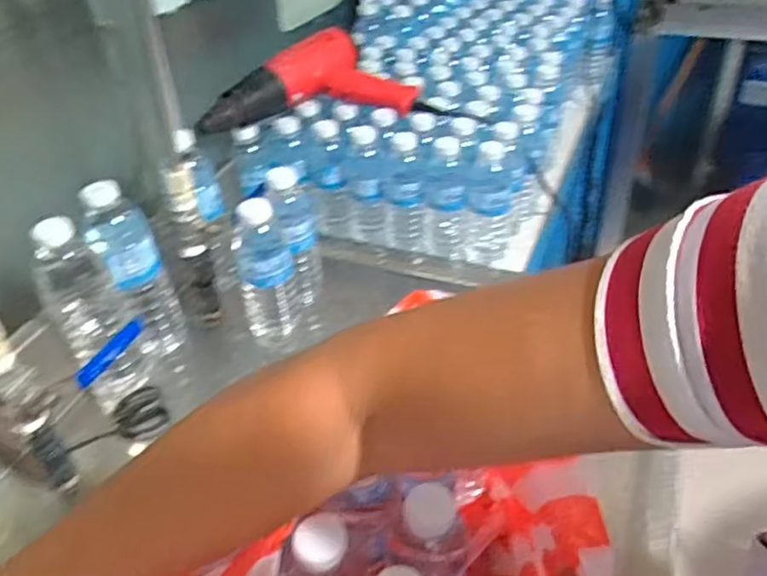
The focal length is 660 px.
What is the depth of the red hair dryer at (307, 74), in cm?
92.3
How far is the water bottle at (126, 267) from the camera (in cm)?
71.2
